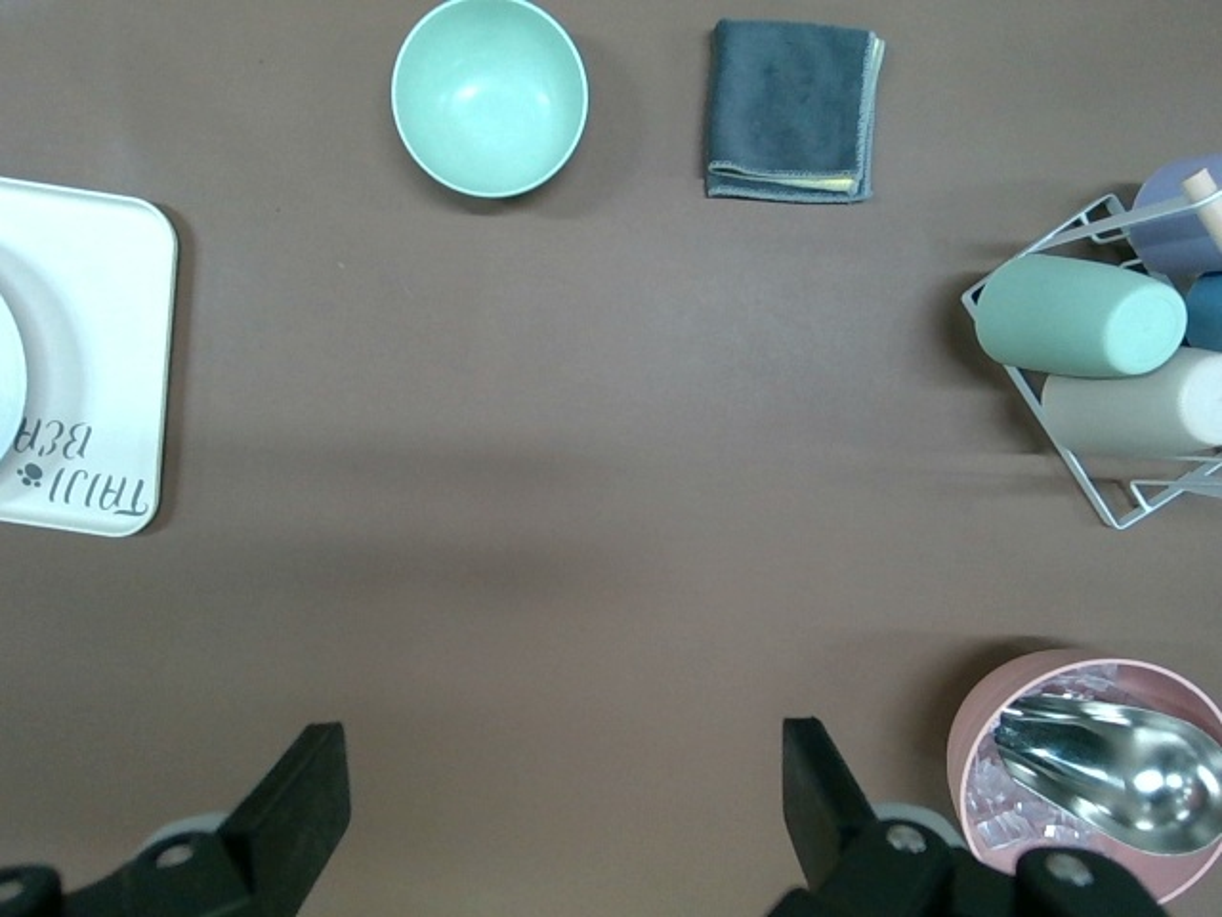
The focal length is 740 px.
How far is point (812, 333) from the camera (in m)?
0.571
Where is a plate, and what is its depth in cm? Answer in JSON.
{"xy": [10, 339], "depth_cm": 57.5}
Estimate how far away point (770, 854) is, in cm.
62.3
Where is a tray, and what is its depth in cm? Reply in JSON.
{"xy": [86, 256], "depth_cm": 56.7}
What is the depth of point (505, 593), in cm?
59.8
